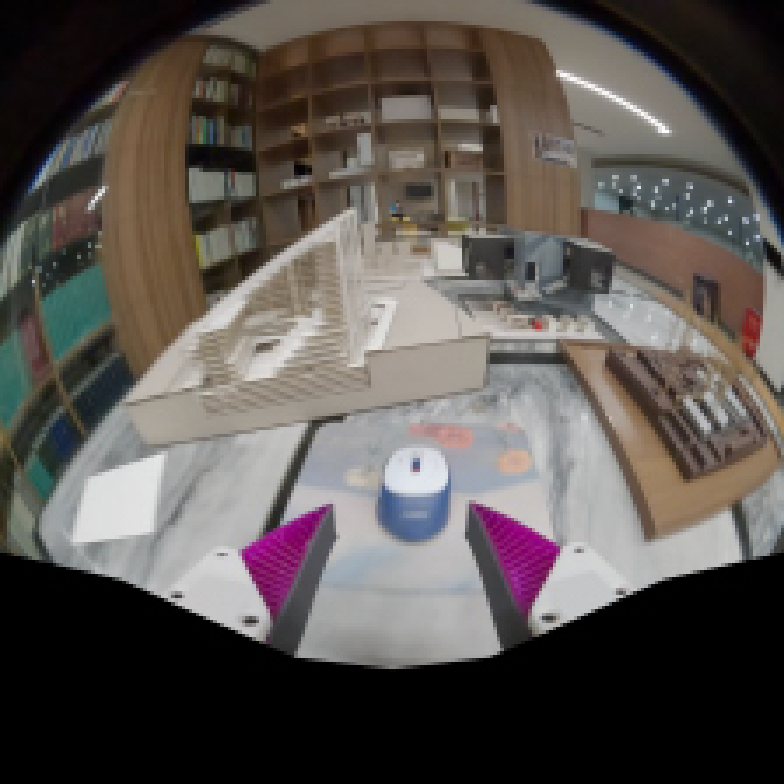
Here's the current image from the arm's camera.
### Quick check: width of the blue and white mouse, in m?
0.057 meters

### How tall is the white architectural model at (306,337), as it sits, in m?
0.224 meters

